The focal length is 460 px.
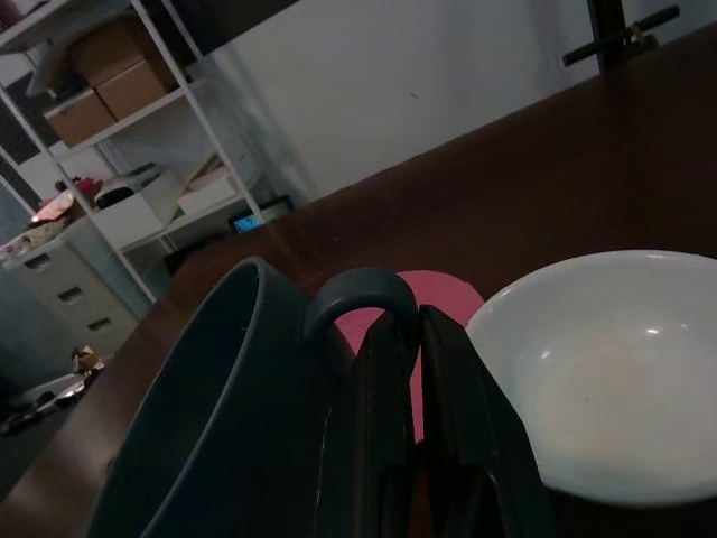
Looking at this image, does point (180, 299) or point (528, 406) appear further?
point (180, 299)

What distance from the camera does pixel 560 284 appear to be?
28.8cm

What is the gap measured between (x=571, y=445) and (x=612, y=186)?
0.913 feet

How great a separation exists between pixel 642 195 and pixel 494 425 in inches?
15.22

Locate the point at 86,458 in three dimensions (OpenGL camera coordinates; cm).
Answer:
(-27.4, -19.6, -45.2)

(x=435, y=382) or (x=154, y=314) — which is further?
(x=154, y=314)

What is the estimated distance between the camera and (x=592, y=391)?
245 mm

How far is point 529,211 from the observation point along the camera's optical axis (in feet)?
1.477

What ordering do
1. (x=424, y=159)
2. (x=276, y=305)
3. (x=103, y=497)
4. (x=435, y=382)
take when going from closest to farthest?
(x=435, y=382) < (x=276, y=305) < (x=103, y=497) < (x=424, y=159)

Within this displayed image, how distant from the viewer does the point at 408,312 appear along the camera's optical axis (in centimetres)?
10.1

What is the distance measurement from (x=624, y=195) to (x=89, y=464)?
1.830 feet

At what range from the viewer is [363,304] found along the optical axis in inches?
4.03

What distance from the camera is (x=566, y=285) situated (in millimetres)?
287

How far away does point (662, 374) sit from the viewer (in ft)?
0.761

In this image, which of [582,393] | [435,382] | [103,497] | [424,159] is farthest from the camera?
[424,159]

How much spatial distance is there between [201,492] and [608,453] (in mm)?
202

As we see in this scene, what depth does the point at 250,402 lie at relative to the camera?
92mm

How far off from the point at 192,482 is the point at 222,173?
150.8 cm

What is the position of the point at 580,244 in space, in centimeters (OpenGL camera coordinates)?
(17.5, 1.4, -36.1)

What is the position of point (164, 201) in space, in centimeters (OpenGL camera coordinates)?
(-67.5, 21.2, -155.9)

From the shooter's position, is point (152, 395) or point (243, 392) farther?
point (152, 395)

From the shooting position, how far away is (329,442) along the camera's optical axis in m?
0.072
